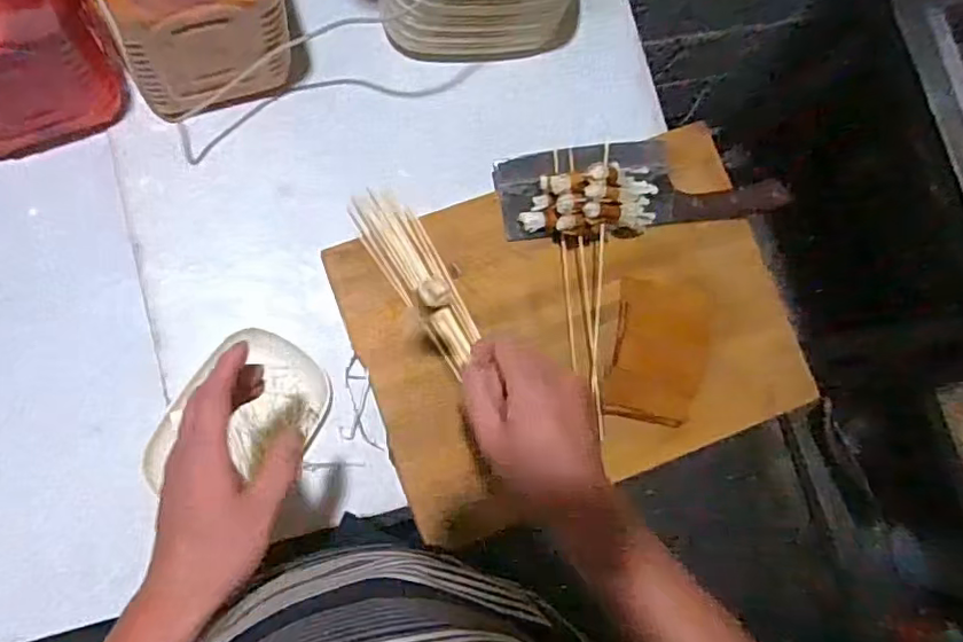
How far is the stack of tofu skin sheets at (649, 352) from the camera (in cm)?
66.0
